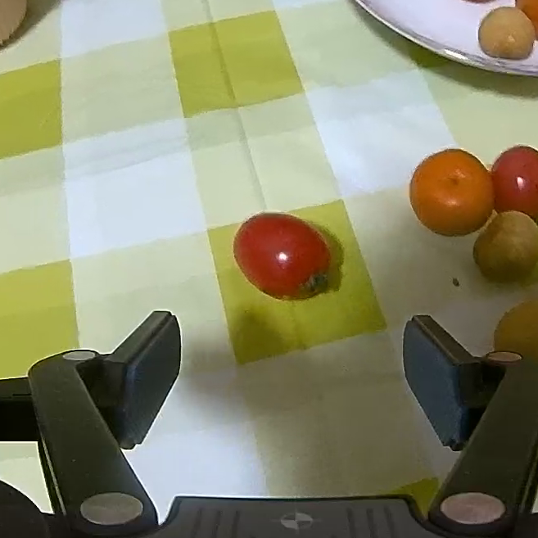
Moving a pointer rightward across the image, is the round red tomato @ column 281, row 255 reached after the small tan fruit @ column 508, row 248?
no
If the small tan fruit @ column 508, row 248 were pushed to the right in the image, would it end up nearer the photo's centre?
no
